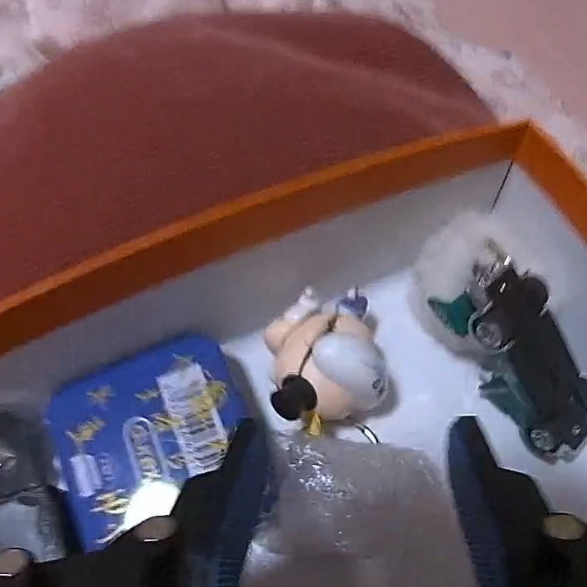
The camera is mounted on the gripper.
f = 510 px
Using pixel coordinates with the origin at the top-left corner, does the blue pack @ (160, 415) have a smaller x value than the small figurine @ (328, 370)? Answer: yes
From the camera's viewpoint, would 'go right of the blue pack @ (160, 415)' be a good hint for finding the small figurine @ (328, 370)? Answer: yes
